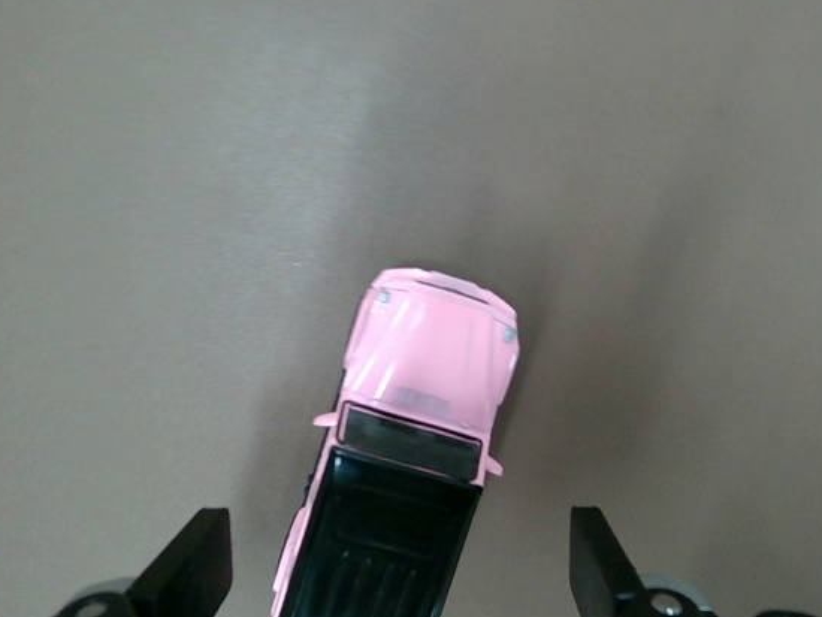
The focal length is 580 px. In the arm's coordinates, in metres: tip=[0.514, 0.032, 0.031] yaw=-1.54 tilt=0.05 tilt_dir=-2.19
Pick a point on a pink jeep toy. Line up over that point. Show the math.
Pink jeep toy: pixel (402, 457)
Spot straight below the gripper: (401, 518)
Gap right in the picture ~ 0.001 m
Gap up in the picture ~ 0.020 m
Picture right, in the arm's axes = (cos(yaw), sin(yaw)) = (cos(-1.54), sin(-1.54)) = (0.031, -1.000)
Picture up, in the arm's axes = (-sin(yaw), cos(yaw)) = (1.000, 0.031)
Move = gap right * picture right + gap up * picture up = 0.001 * (0.031, -1.000) + 0.020 * (1.000, 0.031) = (0.020, 0.000) m
Goal = tip + move = (0.514, 0.032) + (0.020, 0.000) = (0.534, 0.032) m
Length of the move = sqrt(0.020**2 + 0.000**2) = 0.02000 m
Lined up already (within 0.02 m)? 0.02000 >= 0.02, so no
